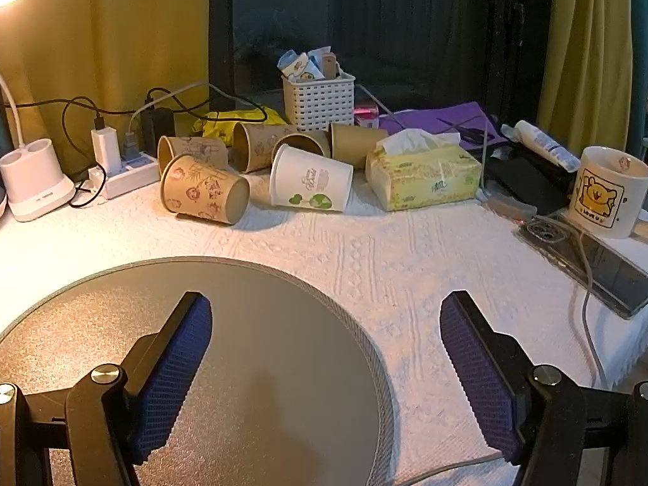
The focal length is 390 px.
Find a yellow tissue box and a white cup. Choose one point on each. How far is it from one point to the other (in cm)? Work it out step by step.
Yellow tissue box: at (434, 176), depth ≈ 43.3 cm
White cup: at (304, 179), depth ≈ 41.9 cm
Gap in the image plane ≈ 14.6 cm
Depth gap = 43.3 - 41.9 = 1.4 cm
Distance = √(gap in the image plane² + depth gap²) = √(14.6² + 1.4²) = 14.7 cm
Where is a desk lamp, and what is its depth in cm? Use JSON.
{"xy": [23, 185], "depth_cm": 42.0}
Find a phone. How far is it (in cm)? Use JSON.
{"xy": [624, 287], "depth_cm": 28.4}
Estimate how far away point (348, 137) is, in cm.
51.3
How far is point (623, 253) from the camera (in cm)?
34.0
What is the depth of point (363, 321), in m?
0.291
